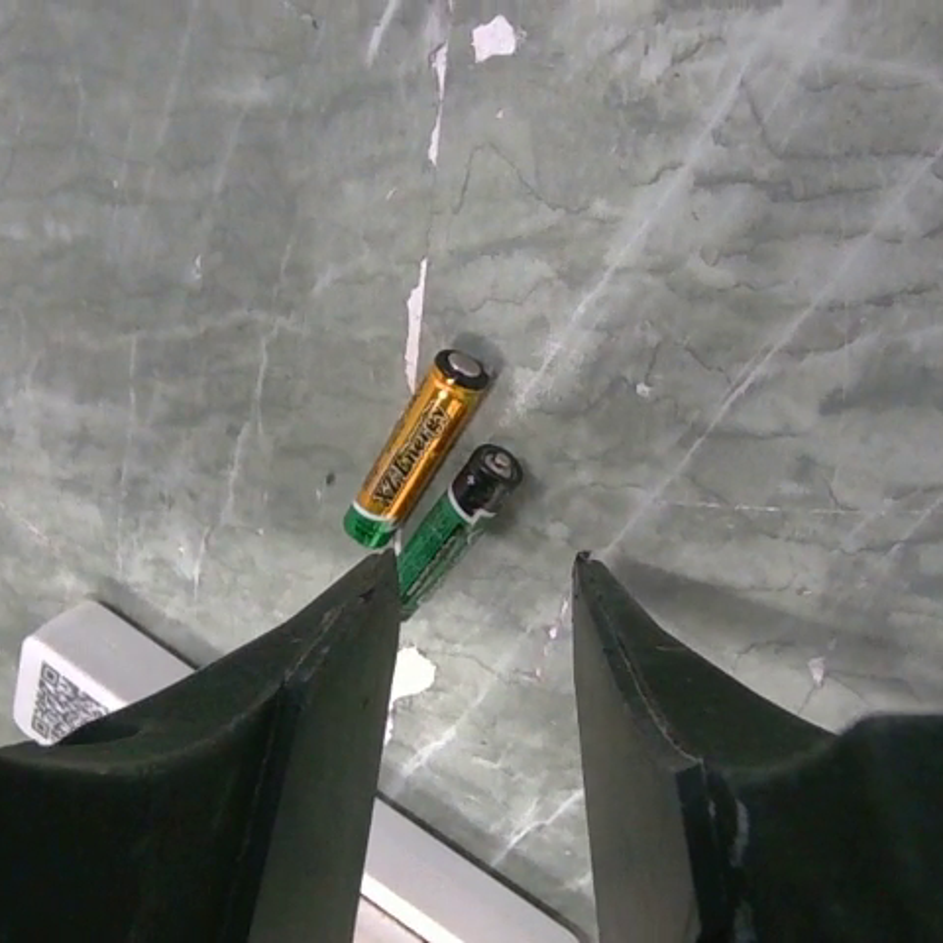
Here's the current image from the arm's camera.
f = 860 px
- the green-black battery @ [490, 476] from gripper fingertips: 1.8 cm
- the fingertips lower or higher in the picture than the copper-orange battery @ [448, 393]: lower
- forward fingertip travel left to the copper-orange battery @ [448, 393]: 2.4 cm
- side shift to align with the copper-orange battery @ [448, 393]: 0.6 cm left
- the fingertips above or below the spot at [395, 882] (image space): above
